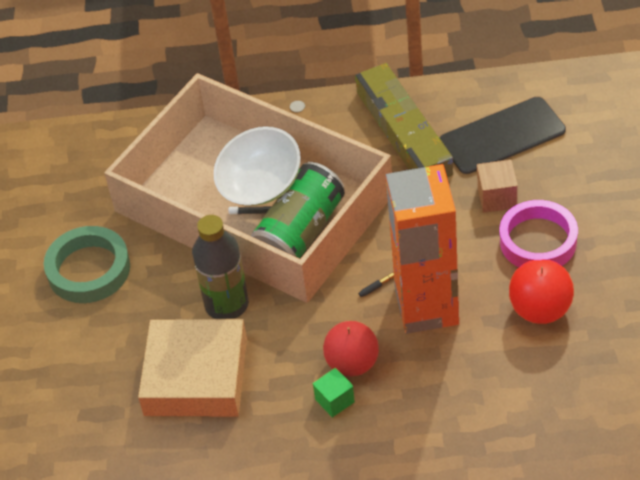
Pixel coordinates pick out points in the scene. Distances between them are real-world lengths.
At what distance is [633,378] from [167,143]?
68.5cm

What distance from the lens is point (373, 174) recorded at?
2.069 m

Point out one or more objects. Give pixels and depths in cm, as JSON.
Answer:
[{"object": "box", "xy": [424, 248], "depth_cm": 188.4}, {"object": "block", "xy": [497, 186], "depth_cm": 208.1}]

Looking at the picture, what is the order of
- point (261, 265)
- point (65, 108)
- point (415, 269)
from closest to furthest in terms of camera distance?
1. point (415, 269)
2. point (261, 265)
3. point (65, 108)

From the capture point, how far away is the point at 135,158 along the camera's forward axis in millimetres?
2147

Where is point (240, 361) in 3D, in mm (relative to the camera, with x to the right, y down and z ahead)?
(-93, 142, 1964)

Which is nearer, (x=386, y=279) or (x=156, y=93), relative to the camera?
(x=386, y=279)

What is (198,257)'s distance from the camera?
1.961 meters

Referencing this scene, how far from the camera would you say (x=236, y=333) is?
6.481 feet

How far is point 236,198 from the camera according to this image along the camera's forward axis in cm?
208.3

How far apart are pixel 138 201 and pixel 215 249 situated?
0.203 meters

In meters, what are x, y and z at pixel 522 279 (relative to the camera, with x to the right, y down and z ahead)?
(0.237, 0.046, 1.959)

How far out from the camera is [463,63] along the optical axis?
3486mm

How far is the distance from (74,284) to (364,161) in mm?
394

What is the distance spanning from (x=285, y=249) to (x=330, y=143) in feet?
0.581

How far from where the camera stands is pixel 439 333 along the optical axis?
1.999 metres

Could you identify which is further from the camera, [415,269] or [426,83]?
[426,83]

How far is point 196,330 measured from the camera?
1.983m
